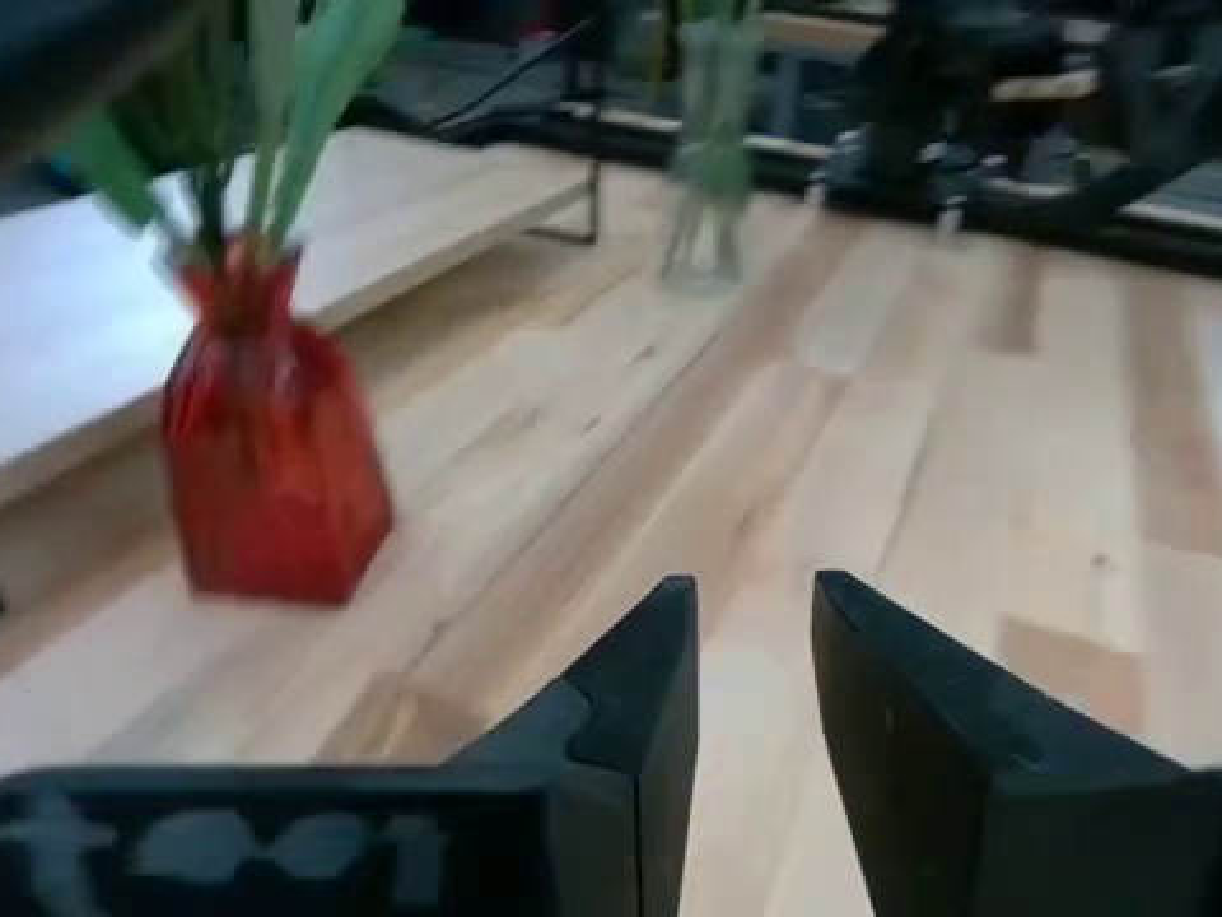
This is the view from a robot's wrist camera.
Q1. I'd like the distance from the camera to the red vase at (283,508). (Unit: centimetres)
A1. 24.9 cm, roughly.

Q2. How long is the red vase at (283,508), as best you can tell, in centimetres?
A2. I make the red vase at (283,508) about 10.4 cm.

